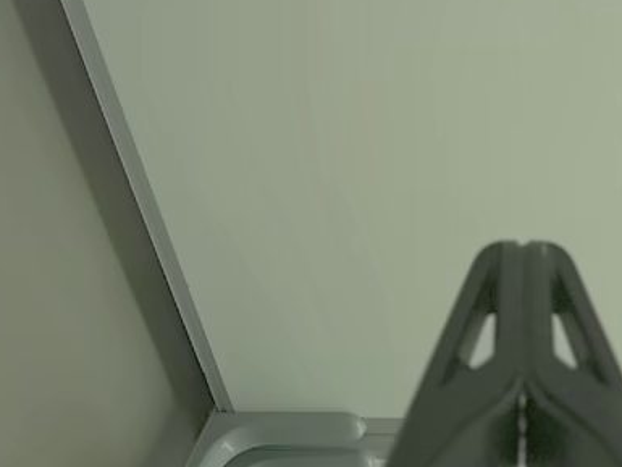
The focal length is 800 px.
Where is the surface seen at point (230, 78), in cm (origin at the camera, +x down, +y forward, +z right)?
(-13.9, 73.6, -6.7)

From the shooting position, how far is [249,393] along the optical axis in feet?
3.222

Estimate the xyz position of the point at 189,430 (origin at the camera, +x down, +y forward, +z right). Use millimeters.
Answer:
(251, 1066, -146)

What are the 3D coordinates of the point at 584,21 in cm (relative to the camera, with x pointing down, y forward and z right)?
(-17.5, 61.2, 22.2)

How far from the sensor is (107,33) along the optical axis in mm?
746

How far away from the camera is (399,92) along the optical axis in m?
0.698

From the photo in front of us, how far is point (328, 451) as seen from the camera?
100.5 cm

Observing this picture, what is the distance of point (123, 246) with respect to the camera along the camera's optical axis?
934 mm

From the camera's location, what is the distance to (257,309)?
898mm

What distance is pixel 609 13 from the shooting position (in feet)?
1.970

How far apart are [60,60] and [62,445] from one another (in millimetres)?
374

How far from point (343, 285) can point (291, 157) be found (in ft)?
0.514

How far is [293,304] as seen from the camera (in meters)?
0.879

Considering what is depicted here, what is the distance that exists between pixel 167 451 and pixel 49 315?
0.277 meters

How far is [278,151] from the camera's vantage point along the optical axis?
76.8 centimetres
